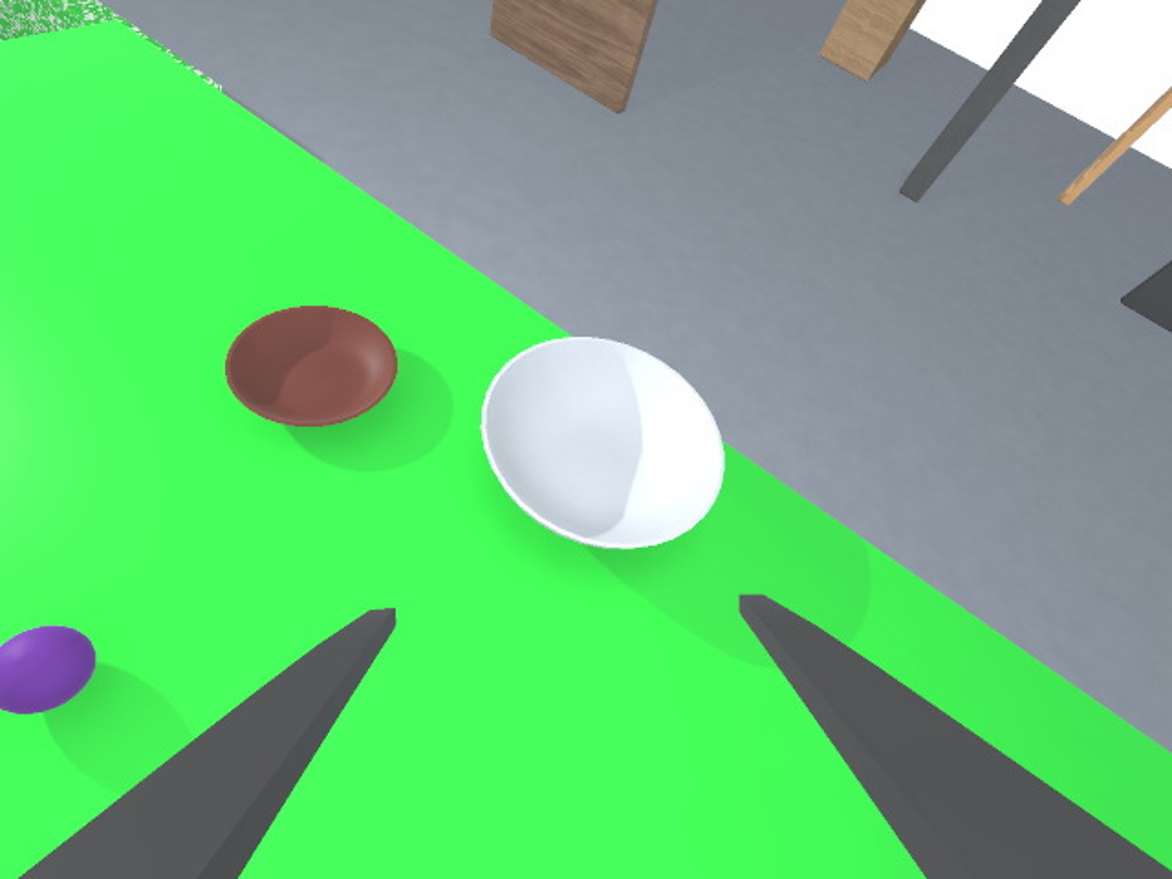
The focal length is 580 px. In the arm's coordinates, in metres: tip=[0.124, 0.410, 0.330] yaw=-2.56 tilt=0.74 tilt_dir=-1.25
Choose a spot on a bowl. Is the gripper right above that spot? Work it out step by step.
Bowl: at (601, 442)
Where the gripper would land if it went straight down: (473, 740)
Offset right in the picture ~ 0.087 m
Offset up in the picture ~ 0.209 m
Picture right, in the arm's axes = (cos(yaw), sin(yaw)) = (cos(-2.56), sin(-2.56)) = (-0.836, -0.549)
Picture up, in the arm's axes = (-sin(yaw), cos(yaw)) = (0.549, -0.836)
Move = offset right * picture right + offset up * picture up = 0.087 * (-0.836, -0.549) + 0.209 * (0.549, -0.836) = (0.042, -0.222) m
New position = tip + move = (0.124, 0.410) + (0.042, -0.222) = (0.166, 0.188) m
Distance to move = sqrt(0.042**2 + (-0.222)**2) = 0.226 m
Lined up (within 0.02 m)? 0.226 >= 0.02, so no
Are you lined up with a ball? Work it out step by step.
Ball: at (44, 669)
Where the gripper would land if it went straight down: (473, 740)
Offset right in the picture ~ -0.199 m
Offset up in the picture ~ 0.028 m
Picture right, in the arm's axes = (cos(yaw), sin(yaw)) = (cos(-2.56), sin(-2.56)) = (-0.836, -0.549)
Picture up, in the arm's axes = (-sin(yaw), cos(yaw)) = (0.549, -0.836)
Move = offset right * picture right + offset up * picture up = -0.199 * (-0.836, -0.549) + 0.028 * (0.549, -0.836) = (0.182, 0.086) m
New position = tip + move = (0.124, 0.410) + (0.182, 0.086) = (0.306, 0.496) m
Distance to move = sqrt(0.182**2 + 0.086**2) = 0.201 m
Lined up (within 0.02 m)? 0.201 >= 0.02, so no
